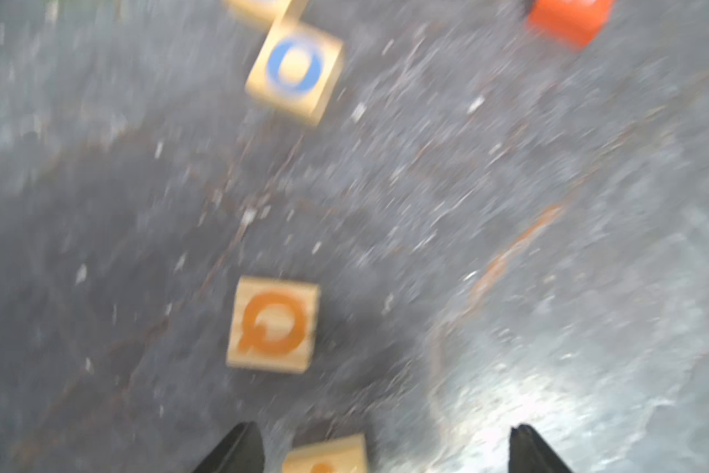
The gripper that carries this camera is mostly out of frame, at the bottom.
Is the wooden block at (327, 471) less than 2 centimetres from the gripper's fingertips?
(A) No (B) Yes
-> (A) No
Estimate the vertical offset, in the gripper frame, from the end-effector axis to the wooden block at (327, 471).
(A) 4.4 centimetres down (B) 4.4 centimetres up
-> (A) 4.4 centimetres down
